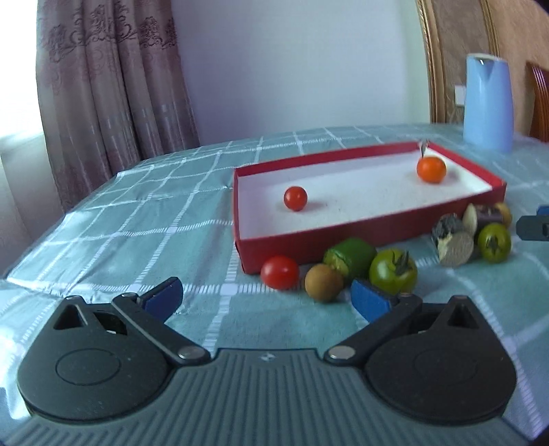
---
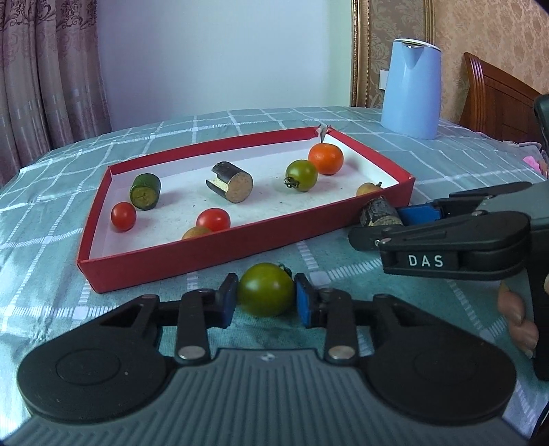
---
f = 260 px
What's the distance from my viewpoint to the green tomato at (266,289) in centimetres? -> The green tomato at (266,289) sits about 12.9 cm away.
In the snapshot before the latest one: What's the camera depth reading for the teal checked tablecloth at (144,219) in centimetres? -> Approximately 32.6 cm.
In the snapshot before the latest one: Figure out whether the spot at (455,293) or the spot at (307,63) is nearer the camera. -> That's the spot at (455,293).
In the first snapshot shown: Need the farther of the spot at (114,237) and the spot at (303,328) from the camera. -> It would be the spot at (114,237).
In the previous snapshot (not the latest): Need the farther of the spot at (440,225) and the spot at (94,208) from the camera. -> I think the spot at (94,208).
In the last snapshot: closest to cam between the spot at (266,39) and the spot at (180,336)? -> The spot at (180,336) is nearer the lens.
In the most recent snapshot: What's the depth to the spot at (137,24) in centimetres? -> Looks like 83.4 cm.
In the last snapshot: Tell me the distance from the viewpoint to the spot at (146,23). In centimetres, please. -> Maybe 84.2 cm.
